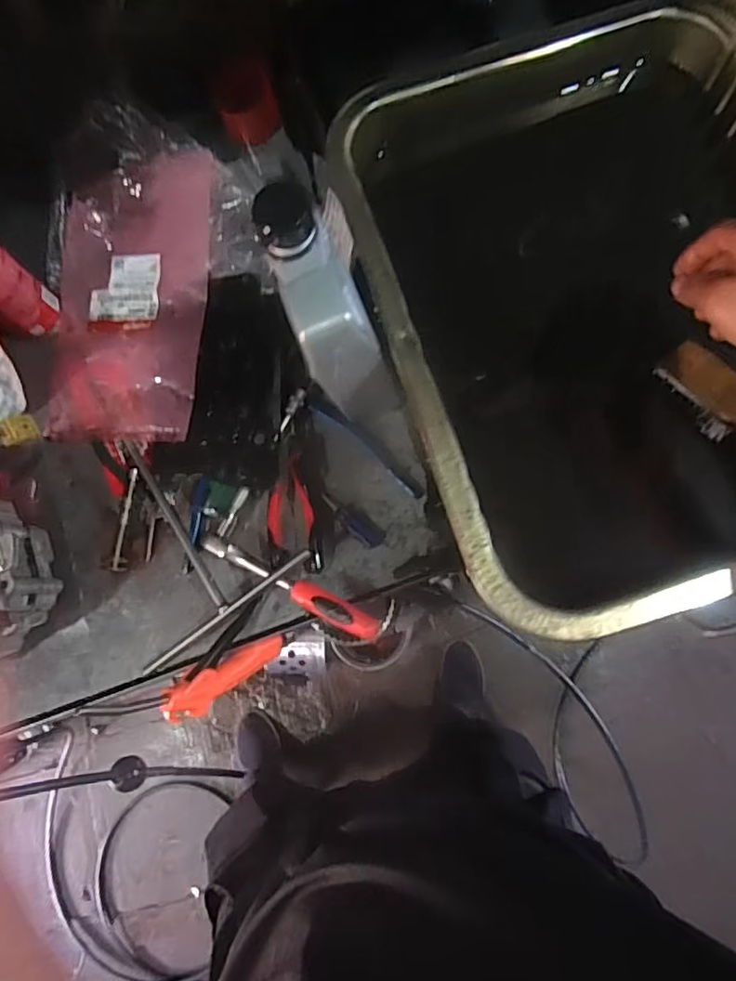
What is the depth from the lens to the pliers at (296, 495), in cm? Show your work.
Edges: (294, 421), (313, 571)
True size across the view ~ 14.9 cm
Size in pixels = sqrt((313 - 294)**2 + (571 - 421)**2) = 151 px
Focal length ~ 590 px
Depth = focal length * true size / size in pixels = 590 * 14.9 / 151 = 58.2 cm
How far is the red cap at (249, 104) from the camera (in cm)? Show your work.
Edges: (234, 64), (260, 146)
True size across the view ~ 9.6 cm
Size in pixels = sqrt((260 - 234)**2 + (146 - 64)**2) = 86 px
Depth = focal length * true size / size in pixels = 590 * 9.6 / 86 = 65.9 cm
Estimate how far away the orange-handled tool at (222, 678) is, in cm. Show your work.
Edges: (160, 708), (284, 644)
True size across the view ~ 13.1 cm
Size in pixels = sqrt((284 - 160)**2 + (708 - 644)**2) = 140 px
Depth = focal length * true size / size in pixels = 590 * 13.1 / 140 = 55.2 cm
